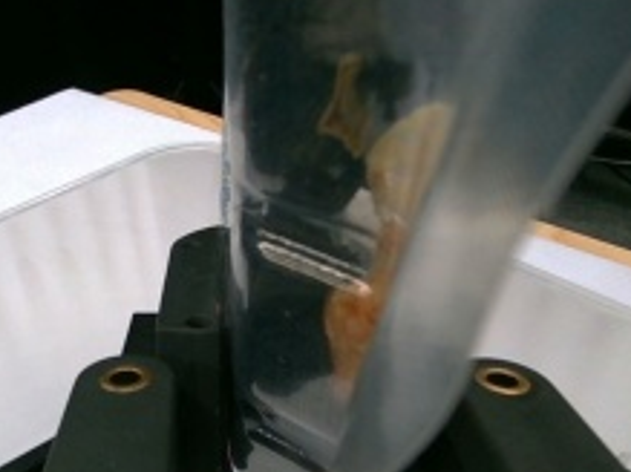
Prompt: Quick one: depth of the point at <1, 41> (millimetres)? Leave out the unit.
Response: 1146

Prompt: What distance separates the point at <499, 438> from the camera (millimetres)? Leave out the unit.
Response: 67

Prompt: Which is farther away in this picture, the point at <18, 346> or the point at <543, 404>?
Response: point at <18, 346>

Prompt: how far apart the point at <592, 361> and the point at <18, 346>
Answer in millimetres. Leave out the unit.
Response: 175

